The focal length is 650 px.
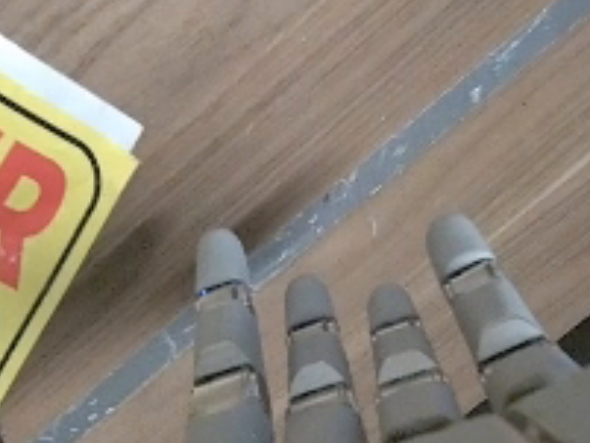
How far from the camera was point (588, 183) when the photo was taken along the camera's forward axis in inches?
14.34

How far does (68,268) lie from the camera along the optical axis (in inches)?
7.53

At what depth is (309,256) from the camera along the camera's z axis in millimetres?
270

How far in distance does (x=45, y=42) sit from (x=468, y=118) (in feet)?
0.57

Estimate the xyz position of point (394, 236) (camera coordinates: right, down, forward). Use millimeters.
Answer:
(41, 8, 294)

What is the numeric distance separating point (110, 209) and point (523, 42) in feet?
0.57

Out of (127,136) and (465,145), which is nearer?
(127,136)

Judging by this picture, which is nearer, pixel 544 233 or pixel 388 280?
pixel 388 280

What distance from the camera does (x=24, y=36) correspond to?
161 mm

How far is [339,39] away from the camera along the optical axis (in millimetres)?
220

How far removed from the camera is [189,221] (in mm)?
223

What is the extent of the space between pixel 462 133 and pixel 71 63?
167 mm

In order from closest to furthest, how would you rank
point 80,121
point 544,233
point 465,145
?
point 80,121
point 465,145
point 544,233

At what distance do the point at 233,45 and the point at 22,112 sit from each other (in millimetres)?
64

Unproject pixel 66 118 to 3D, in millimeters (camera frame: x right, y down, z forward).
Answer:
(-63, -25, 175)

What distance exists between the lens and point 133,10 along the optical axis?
0.17m

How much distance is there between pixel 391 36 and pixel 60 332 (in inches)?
5.72

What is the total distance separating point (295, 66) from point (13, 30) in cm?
8.8

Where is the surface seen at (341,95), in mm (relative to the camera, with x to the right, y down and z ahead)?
(14, -38, 233)

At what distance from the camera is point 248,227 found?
0.24 meters

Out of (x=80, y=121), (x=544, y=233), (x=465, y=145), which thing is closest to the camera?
(x=80, y=121)

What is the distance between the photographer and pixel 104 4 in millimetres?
169
